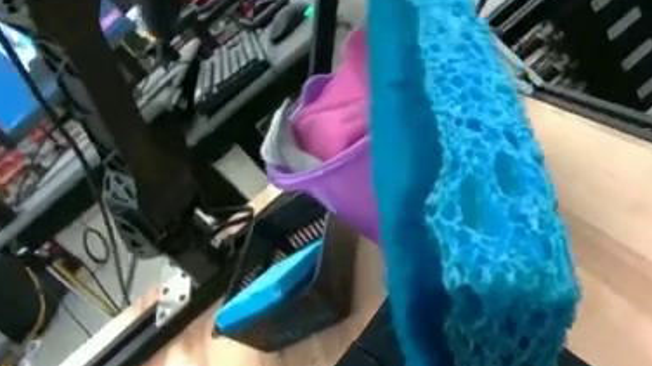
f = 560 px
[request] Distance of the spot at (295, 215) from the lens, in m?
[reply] 0.560 metres
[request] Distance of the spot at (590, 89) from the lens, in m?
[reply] 0.616 metres
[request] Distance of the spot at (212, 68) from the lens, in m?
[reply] 1.245 metres
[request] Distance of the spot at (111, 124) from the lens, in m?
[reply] 0.511 metres
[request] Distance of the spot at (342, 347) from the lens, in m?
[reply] 0.418 metres
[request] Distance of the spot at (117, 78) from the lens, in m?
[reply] 0.505 metres
